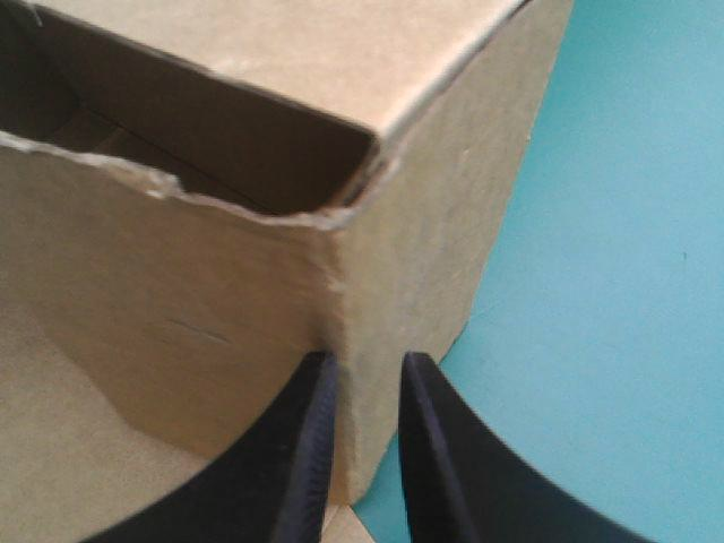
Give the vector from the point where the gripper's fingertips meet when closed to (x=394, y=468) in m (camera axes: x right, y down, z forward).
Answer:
(0.013, 0.065, 0.121)

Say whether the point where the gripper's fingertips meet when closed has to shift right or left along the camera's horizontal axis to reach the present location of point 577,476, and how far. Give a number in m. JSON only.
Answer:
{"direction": "right", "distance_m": 0.091}

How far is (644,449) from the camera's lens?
24.3 cm

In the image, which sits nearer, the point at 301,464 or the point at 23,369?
the point at 301,464

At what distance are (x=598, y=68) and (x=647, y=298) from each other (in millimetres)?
151

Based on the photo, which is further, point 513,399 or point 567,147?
point 567,147

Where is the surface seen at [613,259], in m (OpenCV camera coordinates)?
(0.128, 0.007, 0.284)

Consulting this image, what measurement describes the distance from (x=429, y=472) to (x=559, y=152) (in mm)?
269

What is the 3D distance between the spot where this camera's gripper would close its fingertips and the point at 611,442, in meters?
0.17

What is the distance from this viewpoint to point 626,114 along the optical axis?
326mm

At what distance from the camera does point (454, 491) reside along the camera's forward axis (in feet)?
0.23

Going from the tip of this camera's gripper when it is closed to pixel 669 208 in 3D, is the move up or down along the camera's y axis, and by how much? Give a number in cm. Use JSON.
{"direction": "up", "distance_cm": 5.1}

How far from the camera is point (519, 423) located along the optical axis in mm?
250

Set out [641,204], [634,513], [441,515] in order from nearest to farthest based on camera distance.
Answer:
[441,515] < [634,513] < [641,204]

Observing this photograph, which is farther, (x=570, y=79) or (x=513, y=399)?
(x=570, y=79)

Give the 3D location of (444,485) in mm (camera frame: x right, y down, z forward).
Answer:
(11, 31, 72)

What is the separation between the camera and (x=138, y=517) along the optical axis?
6.3cm

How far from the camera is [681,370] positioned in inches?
10.11

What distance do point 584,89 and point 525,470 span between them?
0.31 m

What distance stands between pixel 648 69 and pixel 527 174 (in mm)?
109

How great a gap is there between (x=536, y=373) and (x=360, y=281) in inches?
7.15

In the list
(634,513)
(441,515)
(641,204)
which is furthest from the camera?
(641,204)

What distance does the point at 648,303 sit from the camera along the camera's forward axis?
272mm

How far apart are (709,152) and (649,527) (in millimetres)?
199

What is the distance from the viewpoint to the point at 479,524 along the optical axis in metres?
0.06

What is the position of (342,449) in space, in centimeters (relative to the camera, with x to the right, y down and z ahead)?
(-0.6, 6.3, 17.3)

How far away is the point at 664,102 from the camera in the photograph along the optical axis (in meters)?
0.33
